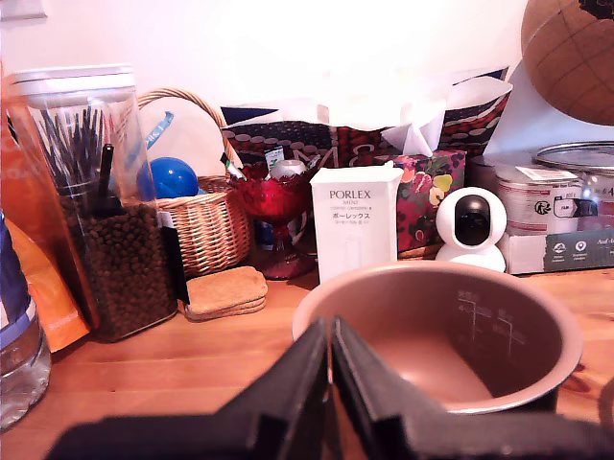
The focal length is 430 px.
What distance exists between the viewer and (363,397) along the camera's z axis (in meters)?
0.085

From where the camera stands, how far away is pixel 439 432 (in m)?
0.054

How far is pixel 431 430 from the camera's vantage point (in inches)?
2.13

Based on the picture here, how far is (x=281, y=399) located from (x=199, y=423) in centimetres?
3.0

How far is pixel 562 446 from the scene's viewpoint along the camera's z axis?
5.1 cm

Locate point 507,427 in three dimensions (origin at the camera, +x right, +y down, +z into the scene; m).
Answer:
(0.024, 0.025, 0.054)

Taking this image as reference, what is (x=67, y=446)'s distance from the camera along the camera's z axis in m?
0.054

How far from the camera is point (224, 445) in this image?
0.175 feet

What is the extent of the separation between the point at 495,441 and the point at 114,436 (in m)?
0.047

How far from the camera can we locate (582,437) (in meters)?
0.052

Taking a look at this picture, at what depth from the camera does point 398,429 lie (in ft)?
0.187

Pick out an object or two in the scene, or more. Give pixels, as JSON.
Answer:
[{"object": "loose inner pot", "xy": [437, 336]}, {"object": "red glass", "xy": [272, 206]}, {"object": "wicker basket", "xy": [207, 225]}, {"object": "PORLEX box", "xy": [353, 230]}]

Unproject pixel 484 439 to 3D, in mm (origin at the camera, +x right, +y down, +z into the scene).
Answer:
(21, 26, 53)
